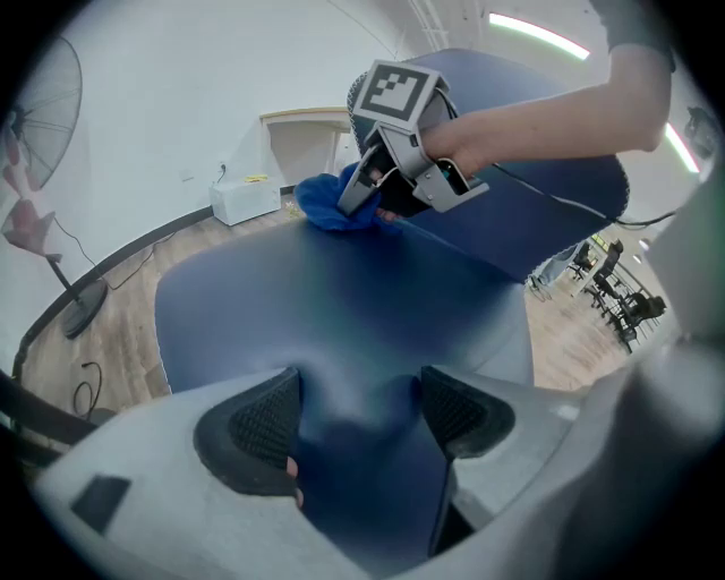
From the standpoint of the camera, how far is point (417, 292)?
17.5cm

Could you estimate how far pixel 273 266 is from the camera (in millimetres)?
163

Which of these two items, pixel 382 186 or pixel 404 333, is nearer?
pixel 404 333

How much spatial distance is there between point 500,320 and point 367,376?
0.174m

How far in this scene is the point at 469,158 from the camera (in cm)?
13.0

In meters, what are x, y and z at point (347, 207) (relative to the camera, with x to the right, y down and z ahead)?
(-0.022, -0.100, 0.210)

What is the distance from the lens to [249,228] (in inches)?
39.46

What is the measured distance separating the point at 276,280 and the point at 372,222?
0.481 feet

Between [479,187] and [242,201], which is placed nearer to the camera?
[479,187]

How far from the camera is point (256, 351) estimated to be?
10.0 centimetres

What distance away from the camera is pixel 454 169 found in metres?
0.139

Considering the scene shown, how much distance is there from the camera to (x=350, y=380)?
0.334 feet

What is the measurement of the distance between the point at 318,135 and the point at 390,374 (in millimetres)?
2205

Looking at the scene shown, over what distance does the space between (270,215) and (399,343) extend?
1414 millimetres

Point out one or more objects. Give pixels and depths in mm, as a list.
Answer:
- seat [340,306]: 144 mm
- cloth [331,207]: 223 mm

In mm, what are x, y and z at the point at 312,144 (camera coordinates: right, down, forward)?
(-549, -1489, 1469)

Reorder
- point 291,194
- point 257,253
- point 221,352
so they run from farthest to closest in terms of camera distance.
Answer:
1. point 291,194
2. point 257,253
3. point 221,352

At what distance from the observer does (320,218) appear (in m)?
0.223
